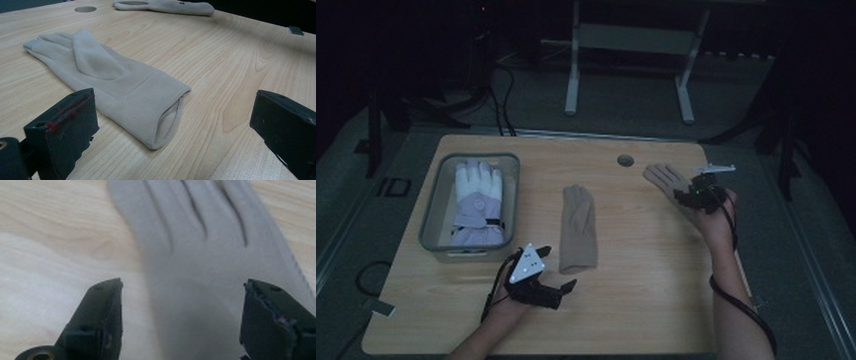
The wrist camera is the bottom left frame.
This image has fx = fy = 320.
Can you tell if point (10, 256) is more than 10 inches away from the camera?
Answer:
no
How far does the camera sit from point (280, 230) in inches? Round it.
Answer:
8 inches
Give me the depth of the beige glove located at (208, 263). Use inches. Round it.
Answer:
7 inches
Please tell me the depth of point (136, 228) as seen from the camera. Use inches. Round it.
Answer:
7 inches
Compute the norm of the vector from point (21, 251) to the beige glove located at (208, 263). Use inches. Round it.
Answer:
4 inches
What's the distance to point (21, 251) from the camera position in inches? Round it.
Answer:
7 inches
